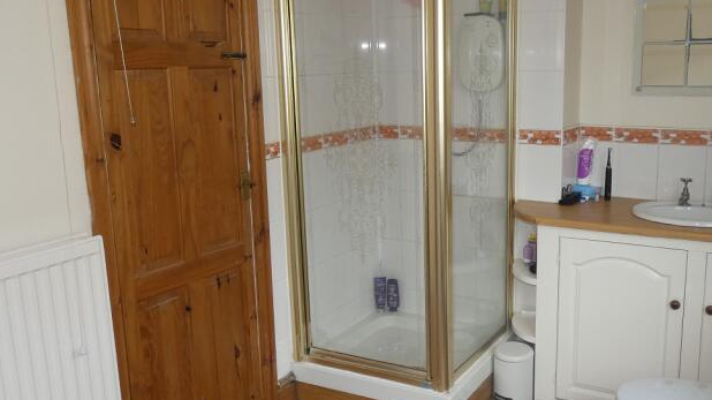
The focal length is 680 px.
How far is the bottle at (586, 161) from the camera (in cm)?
321.2
